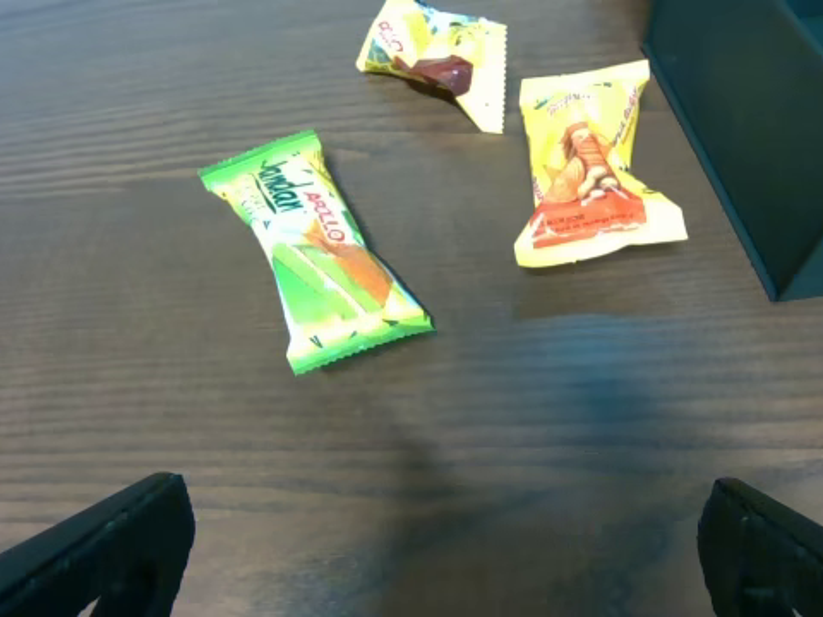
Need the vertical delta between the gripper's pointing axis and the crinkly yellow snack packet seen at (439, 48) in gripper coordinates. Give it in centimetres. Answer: up by 6.7 cm
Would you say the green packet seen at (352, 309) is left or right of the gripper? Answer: left
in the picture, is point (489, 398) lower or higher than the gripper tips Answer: higher
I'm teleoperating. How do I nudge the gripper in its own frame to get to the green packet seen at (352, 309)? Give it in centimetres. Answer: left by 3.3 cm; down by 2.1 cm; forward by 12.0 cm
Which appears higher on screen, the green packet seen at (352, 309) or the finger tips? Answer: the green packet seen at (352, 309)
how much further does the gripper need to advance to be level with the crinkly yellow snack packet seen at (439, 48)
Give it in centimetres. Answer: approximately 24.9 cm
